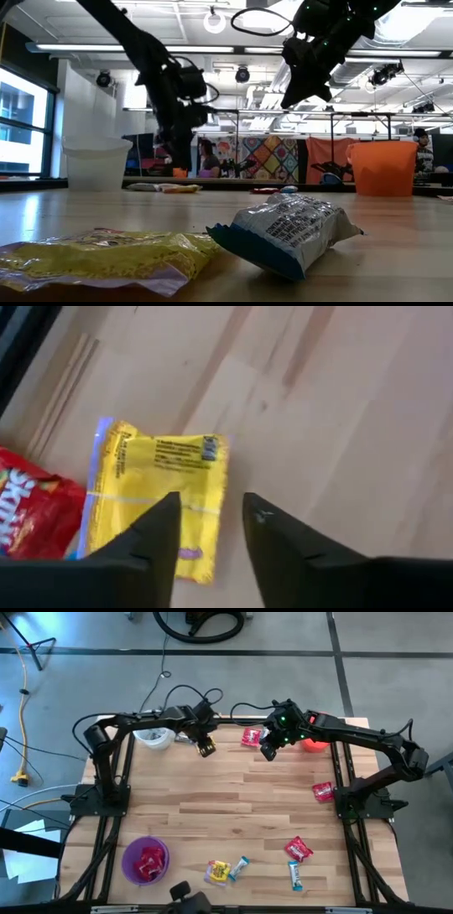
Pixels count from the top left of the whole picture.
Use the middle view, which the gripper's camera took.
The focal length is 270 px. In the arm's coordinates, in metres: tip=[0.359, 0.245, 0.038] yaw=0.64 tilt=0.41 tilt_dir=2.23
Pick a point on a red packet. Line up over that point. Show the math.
Red packet: pixel (4, 511)
Spot straight below the gripper: (211, 501)
Gap right in the picture ≈ -0.104 m
Gap up in the picture ≈ -0.006 m
Picture right, in the arm's axes = (cos(yaw), sin(yaw)) = (cos(0.64), sin(0.64)) = (0.802, 0.597)
Picture up, in the arm's axes = (-sin(yaw), cos(yaw)) = (-0.597, 0.802)
Move = gap right · picture right + gap up · picture up = -0.104 · (0.802, 0.597) + (-0.006) · (-0.597, 0.802) = (-0.080, -0.067) m
Goal = tip + move = (0.359, 0.245) + (-0.080, -0.067) = (0.279, 0.178) m
Length of the move = √((-0.080)² + (-0.067)²) = 0.104 m
Lined up before the move (within 0.02 m)? 0.104 ≥ 0.02, so no
